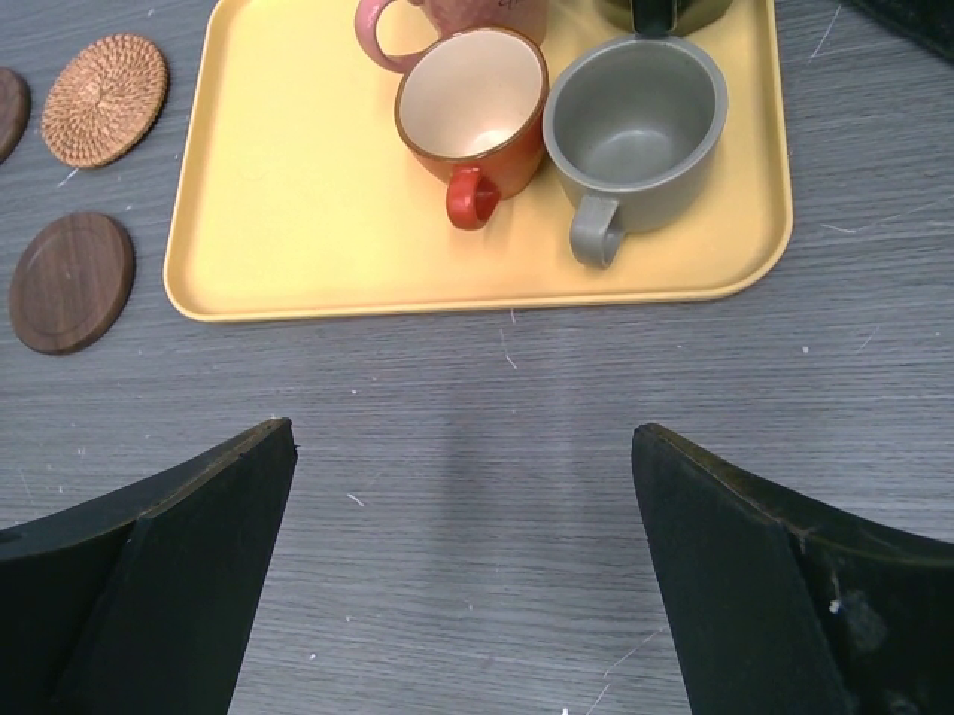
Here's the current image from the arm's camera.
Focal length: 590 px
Along the gripper's pointing direction, how far is the fingertip plane from the orange cup at [468, 105]? Report lengths in centimeters.
18.0 cm

What about the square yellow tray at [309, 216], within 50 cm of the jaw tips? Return a boolean.
true

Robot, how far are your fingertips from the grey cup at [637, 110]? Report lengths in centimeters.
17.8 cm

whats the distance to the brown coaster at [105, 103] from the gripper fingers
Report lengths in centimeters.
37.3 cm

To get my fingers lined up with the orange cup at [468, 105], which way and how far do I move sideways? Report lengths in centimeters.
right by 0.2 cm

